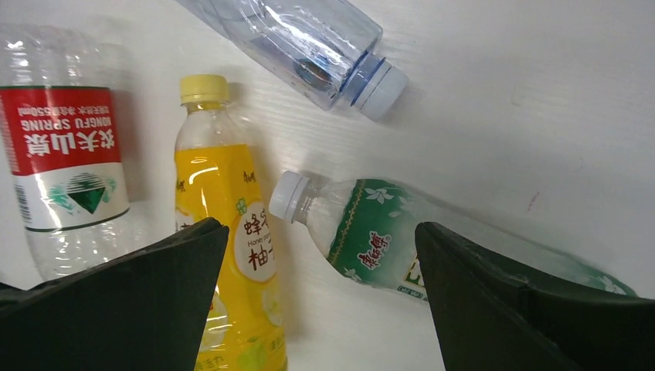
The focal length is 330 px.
- If this shot were printed on clear film and looked at from the back, would the yellow cap at x=203, y=88 appear on the right or left of the bottle at x=310, y=39?
1) right
2) left
- 1
- When swapping the yellow cap at x=203, y=88 and the bottle at x=310, y=39, which object travels toward the left of the frame: the bottle at x=310, y=39 or the yellow cap at x=203, y=88?
1) the yellow cap
2) the bottle
- 2
- Cutting away the image from the top down, is the white cap at x=292, y=183 gone before the bottle at x=310, y=39?
1) yes
2) no
- 2
- If a waterline drawn on the image rose steadily from its bottom edge, which of the bottle at x=310, y=39 or the white cap at x=292, y=183 would it reach last?
1) the bottle
2) the white cap
- 1
